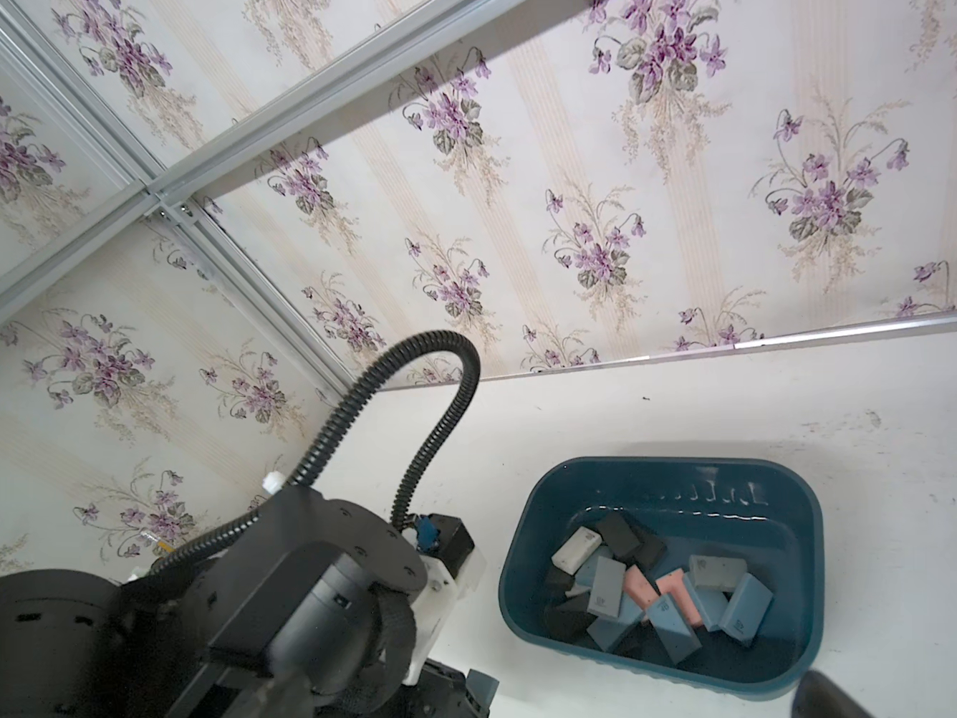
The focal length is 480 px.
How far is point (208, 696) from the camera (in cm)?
17.1
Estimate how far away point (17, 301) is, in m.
0.511
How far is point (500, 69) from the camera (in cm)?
45.7
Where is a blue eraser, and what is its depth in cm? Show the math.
Location: (749, 602)
Edges: (733, 637), (759, 581)
Apparent size = √((759 − 733)² + (637 − 581)²) = 62 px
Physical size ≈ 4.5 cm
Distance = focal length × physical size / apparent size = 480 × 4.5 / 62 = 34.8 cm
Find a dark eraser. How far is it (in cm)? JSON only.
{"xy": [616, 534], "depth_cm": 44.7}
